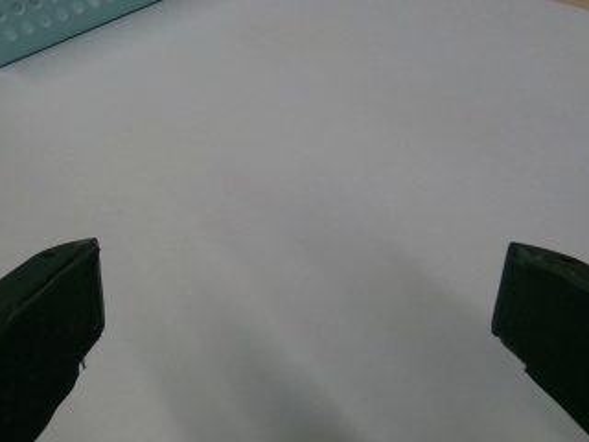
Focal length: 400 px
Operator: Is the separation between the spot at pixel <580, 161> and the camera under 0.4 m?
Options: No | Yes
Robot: Yes
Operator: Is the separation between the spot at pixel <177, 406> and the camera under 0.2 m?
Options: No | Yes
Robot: Yes
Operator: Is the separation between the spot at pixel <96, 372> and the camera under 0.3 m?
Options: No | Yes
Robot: Yes
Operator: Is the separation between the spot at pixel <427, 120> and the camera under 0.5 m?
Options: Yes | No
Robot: Yes
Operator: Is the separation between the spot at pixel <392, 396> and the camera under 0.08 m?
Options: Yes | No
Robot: No
